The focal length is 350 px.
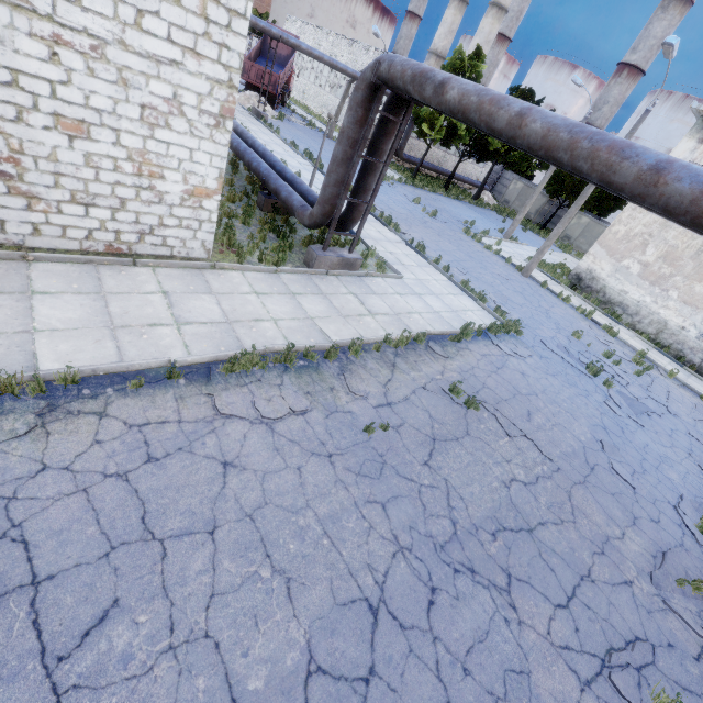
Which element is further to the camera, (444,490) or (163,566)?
(444,490)

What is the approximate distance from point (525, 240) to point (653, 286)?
44.0 ft

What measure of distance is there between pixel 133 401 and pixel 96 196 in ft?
14.3

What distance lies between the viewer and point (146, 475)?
4391 mm

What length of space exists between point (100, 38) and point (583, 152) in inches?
292

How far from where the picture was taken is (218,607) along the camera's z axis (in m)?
3.67

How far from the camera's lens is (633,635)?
5.29 metres

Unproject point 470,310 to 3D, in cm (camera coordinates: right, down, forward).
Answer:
(440, -152, 1297)

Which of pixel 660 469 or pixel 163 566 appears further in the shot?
pixel 660 469

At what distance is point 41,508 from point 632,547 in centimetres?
940

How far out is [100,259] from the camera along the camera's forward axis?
7.00m

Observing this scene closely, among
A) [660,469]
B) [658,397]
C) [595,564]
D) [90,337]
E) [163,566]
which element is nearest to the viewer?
[163,566]

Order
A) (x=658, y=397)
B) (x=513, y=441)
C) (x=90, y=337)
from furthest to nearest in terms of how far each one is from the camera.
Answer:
(x=658, y=397)
(x=513, y=441)
(x=90, y=337)

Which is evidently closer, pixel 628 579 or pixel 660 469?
pixel 628 579

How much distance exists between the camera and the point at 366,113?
8562 millimetres

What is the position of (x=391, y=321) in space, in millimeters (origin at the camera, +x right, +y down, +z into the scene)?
(1135, -855, 9953)

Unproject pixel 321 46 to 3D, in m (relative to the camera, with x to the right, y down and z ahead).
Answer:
(-3.47, -34.99, 40.34)

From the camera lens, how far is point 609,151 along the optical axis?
4785mm

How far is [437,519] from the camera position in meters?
5.54

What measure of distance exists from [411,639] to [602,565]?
4172mm

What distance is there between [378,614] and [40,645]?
3278 millimetres

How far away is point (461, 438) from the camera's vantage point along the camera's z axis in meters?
7.23

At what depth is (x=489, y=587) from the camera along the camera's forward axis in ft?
16.4
